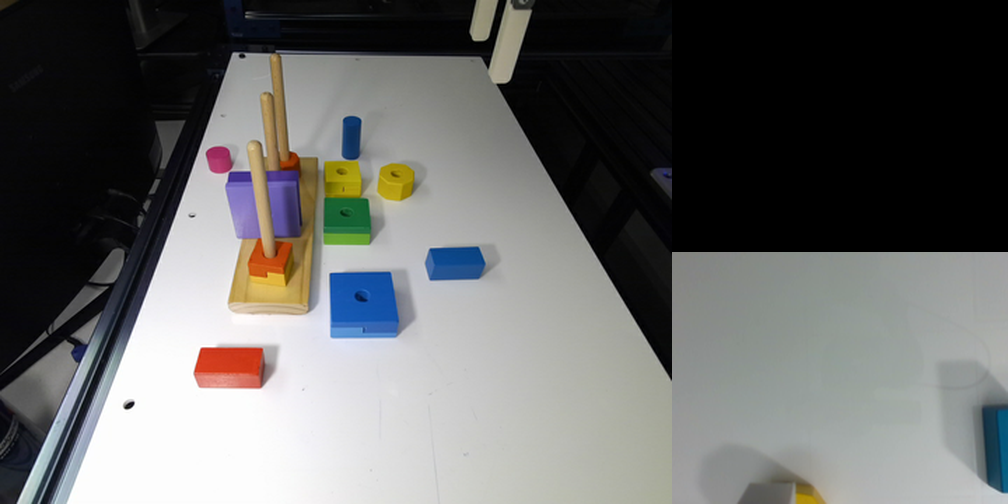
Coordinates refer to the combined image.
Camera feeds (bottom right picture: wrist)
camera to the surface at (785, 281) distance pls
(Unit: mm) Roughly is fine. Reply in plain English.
In this image, the depth of the surface at (785, 281) is roughly 366 millimeters.
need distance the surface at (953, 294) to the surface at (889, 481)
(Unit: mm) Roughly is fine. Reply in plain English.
The vector from the surface at (953, 294) to the surface at (889, 481) has a length of 155 millimeters.
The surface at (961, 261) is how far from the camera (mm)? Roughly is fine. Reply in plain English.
The surface at (961, 261) lies at roughly 370 millimeters from the camera.
